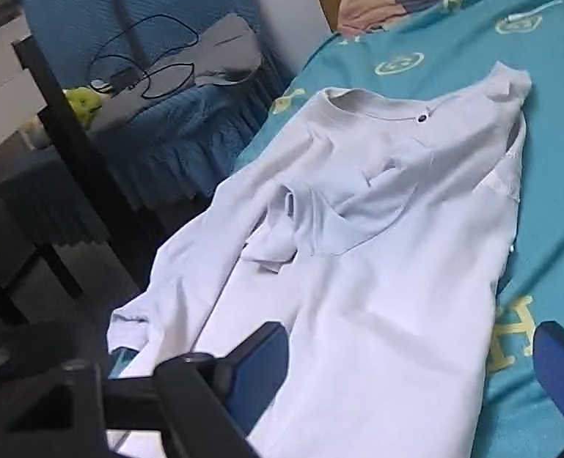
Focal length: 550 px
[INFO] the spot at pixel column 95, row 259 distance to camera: 1.702 m
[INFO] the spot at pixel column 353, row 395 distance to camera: 0.293 m
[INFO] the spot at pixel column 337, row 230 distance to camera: 0.422 m
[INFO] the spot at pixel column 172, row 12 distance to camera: 1.372 m
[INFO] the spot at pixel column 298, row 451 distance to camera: 0.280 m
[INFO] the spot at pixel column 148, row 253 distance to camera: 1.036 m
